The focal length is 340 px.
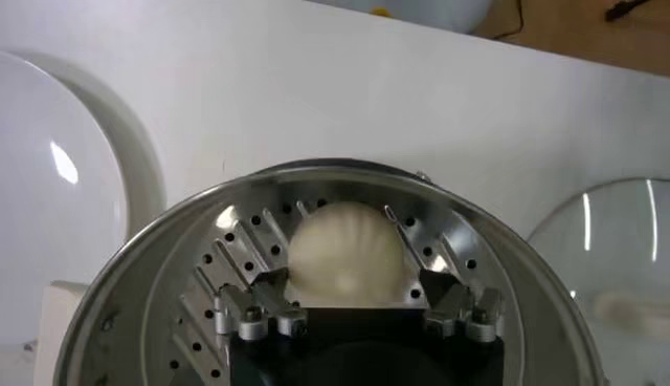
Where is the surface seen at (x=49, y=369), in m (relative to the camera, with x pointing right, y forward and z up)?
(-0.167, 0.196, -0.101)

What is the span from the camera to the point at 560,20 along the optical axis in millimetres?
1059

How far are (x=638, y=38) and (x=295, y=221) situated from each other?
136.2 cm

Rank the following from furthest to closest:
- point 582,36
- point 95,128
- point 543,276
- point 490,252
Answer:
point 582,36, point 95,128, point 490,252, point 543,276

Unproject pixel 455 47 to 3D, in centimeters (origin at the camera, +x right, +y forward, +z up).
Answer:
(12.7, 36.9, 15.8)

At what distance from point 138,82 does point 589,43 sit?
4.176 feet

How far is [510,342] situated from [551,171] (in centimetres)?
21.8

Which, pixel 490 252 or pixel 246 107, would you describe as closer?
pixel 490 252

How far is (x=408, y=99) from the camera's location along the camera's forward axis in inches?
14.76

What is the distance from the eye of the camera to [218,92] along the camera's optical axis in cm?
37.4

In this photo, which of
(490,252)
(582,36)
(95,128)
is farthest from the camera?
(582,36)

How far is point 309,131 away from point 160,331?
235 millimetres

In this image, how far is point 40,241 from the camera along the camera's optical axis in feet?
1.28

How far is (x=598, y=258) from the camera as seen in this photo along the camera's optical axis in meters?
0.39

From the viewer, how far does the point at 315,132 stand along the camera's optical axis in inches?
14.92

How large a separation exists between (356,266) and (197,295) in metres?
0.12

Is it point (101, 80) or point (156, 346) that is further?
point (101, 80)

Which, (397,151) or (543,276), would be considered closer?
(543,276)

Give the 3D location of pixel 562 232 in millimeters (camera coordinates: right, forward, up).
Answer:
(255, 387, -43)

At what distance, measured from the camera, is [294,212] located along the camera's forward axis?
242 mm

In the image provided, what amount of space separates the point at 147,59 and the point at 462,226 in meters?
0.36

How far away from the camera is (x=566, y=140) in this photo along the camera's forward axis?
1.243 ft

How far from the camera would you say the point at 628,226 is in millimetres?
386
